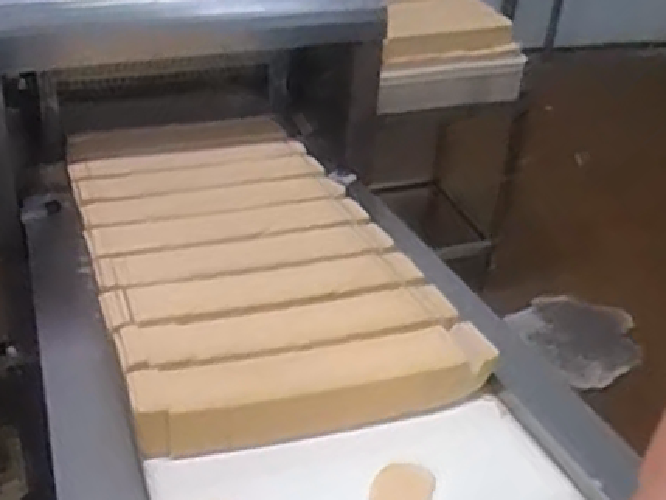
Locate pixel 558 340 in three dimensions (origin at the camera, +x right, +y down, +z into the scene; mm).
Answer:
(608, 245, 2554)

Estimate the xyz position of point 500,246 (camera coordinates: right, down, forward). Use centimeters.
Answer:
(51.8, -1.3, 290.3)

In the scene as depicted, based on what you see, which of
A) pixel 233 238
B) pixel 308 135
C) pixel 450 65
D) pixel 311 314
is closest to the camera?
pixel 311 314

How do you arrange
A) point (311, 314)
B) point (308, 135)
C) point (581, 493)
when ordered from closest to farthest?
point (581, 493) < point (311, 314) < point (308, 135)

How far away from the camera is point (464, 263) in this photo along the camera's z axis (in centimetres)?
268.8

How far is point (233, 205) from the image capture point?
1.351m

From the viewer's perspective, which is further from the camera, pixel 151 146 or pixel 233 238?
pixel 151 146

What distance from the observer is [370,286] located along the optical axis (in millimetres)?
1149

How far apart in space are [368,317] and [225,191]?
16.10 inches

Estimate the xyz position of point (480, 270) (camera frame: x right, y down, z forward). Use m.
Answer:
(0.436, 0.061, 2.777)

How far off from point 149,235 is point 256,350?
33.0cm

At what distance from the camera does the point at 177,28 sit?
4.568 feet

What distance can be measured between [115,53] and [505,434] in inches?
31.83

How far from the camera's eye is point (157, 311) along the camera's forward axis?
1070 mm

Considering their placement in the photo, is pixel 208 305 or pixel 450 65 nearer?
pixel 208 305

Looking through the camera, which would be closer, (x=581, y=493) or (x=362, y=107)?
(x=581, y=493)

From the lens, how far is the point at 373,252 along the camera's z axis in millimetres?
1223

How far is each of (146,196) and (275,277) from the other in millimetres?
332

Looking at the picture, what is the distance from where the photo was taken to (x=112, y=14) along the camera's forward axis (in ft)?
4.462

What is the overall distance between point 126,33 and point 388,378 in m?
0.714

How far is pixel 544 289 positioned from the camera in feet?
9.347

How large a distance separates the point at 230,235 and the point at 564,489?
571 millimetres

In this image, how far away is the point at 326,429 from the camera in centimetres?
94.9
